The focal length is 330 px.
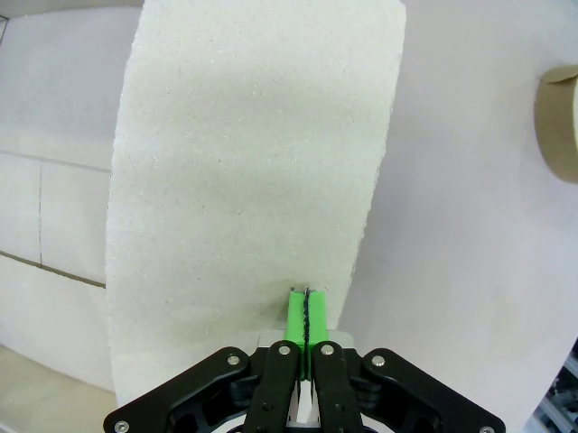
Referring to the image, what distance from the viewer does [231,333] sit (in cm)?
14.2

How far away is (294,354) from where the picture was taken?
0.099 m

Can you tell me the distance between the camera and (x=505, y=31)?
19.8 cm

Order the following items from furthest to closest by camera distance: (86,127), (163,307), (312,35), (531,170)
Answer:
(531,170) > (86,127) > (163,307) > (312,35)

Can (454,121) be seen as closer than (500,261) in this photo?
Yes

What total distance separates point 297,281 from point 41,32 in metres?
0.284

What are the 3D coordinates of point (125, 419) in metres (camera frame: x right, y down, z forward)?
(-0.043, 0.052, 0.068)

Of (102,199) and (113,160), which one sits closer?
(113,160)

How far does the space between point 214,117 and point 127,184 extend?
1.63 inches

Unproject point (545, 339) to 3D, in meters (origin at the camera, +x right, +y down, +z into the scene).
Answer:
(0.290, 0.130, 0.274)

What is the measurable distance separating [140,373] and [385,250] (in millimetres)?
183

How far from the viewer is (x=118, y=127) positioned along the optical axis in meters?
0.107

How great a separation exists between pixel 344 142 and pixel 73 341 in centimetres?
29.0

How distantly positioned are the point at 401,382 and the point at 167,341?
102 millimetres

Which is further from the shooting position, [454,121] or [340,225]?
[454,121]

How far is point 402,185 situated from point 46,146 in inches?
10.96

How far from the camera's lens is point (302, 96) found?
11.5cm

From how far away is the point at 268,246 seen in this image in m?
0.132

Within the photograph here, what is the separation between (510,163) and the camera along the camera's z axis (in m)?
0.226

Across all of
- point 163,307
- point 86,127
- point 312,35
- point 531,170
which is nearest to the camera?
point 312,35

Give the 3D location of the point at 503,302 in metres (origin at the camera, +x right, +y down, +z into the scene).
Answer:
(0.201, 0.073, 0.256)

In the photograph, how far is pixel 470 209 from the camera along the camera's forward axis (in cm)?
23.4

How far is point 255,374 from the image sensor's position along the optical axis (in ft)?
0.310
